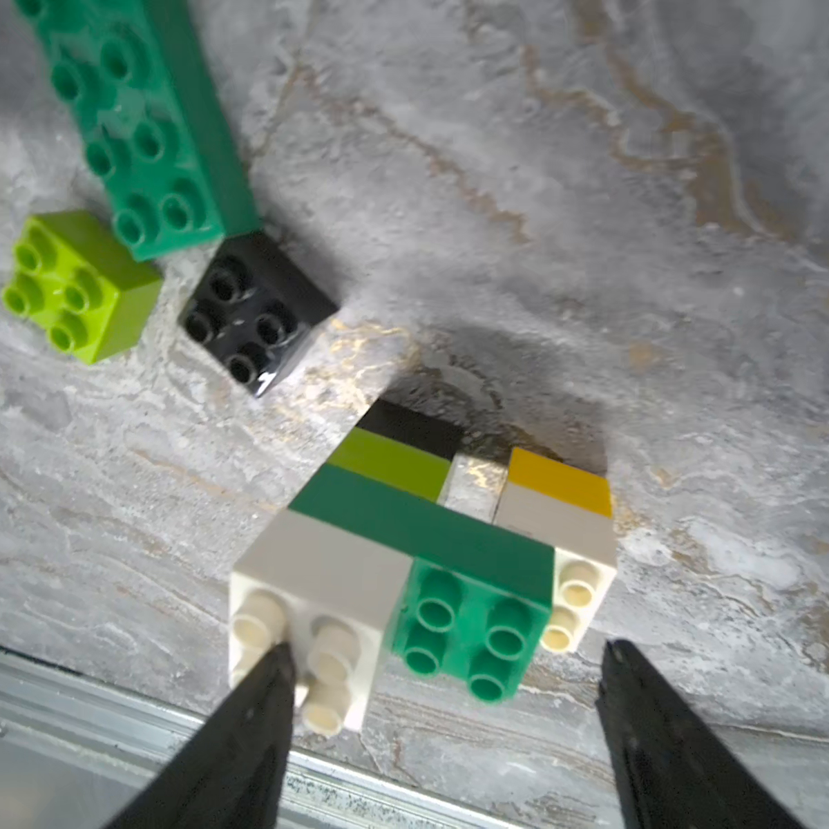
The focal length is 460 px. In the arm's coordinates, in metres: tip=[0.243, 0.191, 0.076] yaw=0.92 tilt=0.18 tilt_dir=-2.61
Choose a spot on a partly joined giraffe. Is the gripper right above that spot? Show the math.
Partly joined giraffe: pixel (423, 530)
Going straight down, the gripper lands at: (465, 626)
Error right in the picture ≈ -0.011 m
Error up in the picture ≈ 0.017 m
Picture right, in the arm's axes = (cos(yaw), sin(yaw)) = (cos(0.92), sin(0.92)) = (0.606, 0.796)
Picture up, in the arm's axes = (-sin(yaw), cos(yaw)) = (-0.796, 0.606)
Move = error right * picture right + error up * picture up = -0.011 * (0.606, 0.796) + 0.017 * (-0.796, 0.606) = (-0.020, 0.002) m
New position = tip + move = (0.243, 0.191) + (-0.020, 0.002) = (0.223, 0.193) m
Distance to move = sqrt((-0.020)^2 + 0.002^2) = 0.02010 m
Lined up (within 0.02 m)? 0.02010 >= 0.02, so no
